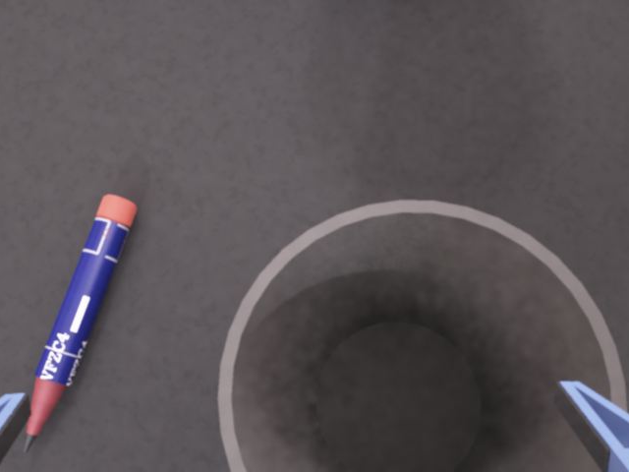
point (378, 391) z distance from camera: 24 centimetres
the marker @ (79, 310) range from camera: 24 centimetres
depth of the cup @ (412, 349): 24 centimetres
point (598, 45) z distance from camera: 27 centimetres
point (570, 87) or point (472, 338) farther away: point (570, 87)
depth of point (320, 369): 24 centimetres
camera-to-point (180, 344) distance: 25 centimetres
